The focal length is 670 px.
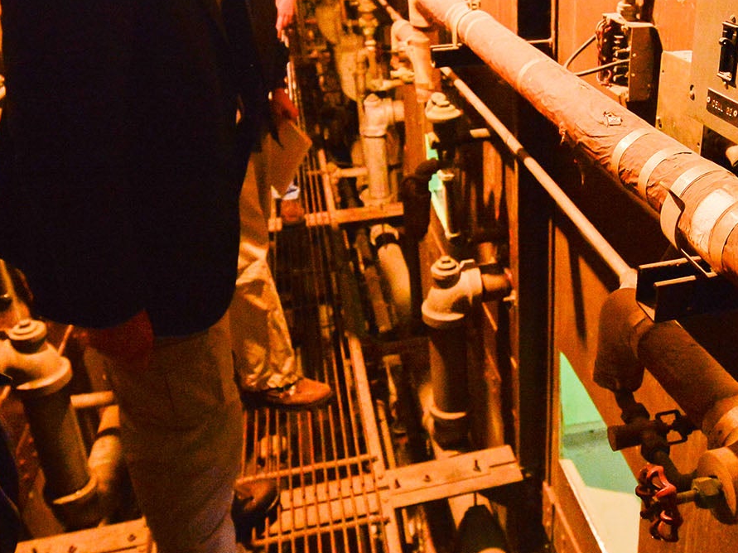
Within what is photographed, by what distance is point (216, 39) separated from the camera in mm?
1754

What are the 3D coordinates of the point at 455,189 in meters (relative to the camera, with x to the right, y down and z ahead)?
(0.45, -0.48, 3.47)

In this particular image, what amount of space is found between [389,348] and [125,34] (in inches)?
120

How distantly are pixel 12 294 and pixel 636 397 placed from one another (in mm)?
3032

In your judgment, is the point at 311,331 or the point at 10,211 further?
the point at 311,331

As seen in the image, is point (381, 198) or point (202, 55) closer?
point (202, 55)

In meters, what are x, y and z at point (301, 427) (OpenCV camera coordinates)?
(-0.35, 0.74, 3.59)

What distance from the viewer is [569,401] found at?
5.23 meters

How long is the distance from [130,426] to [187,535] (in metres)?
0.41

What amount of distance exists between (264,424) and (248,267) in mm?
920

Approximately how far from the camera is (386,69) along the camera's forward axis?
5.92m

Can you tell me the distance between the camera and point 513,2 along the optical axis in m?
2.39

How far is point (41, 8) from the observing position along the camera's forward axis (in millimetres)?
1351

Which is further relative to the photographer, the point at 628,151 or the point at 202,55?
the point at 202,55

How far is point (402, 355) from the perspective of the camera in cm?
452

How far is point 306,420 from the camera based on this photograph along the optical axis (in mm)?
3663

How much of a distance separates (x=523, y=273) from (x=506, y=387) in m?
0.86

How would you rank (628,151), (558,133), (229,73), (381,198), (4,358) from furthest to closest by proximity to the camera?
(381,198) > (4,358) > (558,133) > (229,73) > (628,151)

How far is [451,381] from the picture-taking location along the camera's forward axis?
141 inches

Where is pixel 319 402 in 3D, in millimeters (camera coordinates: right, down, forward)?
(-256, 612, 3561)

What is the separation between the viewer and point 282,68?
2998 mm

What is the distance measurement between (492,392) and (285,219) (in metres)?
2.04

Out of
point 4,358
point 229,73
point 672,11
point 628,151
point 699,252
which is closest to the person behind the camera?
point 699,252
